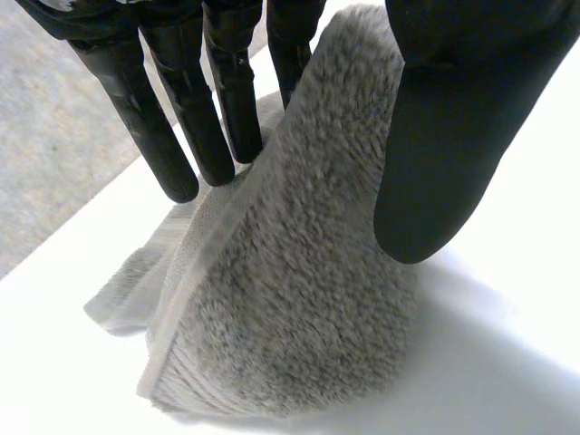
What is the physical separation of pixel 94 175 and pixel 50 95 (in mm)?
141

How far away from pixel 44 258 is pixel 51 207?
0.370 feet

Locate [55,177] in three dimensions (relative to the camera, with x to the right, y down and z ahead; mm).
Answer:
(-400, -74, 600)

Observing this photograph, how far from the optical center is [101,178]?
0.64 metres

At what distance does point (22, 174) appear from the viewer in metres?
0.57

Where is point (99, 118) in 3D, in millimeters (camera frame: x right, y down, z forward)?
(-333, -178, 614)

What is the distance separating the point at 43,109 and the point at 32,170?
102mm

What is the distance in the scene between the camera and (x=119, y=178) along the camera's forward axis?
2.064ft

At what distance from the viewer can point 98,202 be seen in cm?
60.2

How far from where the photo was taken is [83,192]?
62.7cm

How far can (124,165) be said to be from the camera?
650 mm

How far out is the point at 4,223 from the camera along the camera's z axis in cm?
57.8

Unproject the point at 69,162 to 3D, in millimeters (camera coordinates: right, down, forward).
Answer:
(-380, -99, 605)

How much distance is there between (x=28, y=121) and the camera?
563mm

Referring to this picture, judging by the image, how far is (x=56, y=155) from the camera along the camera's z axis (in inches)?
23.36
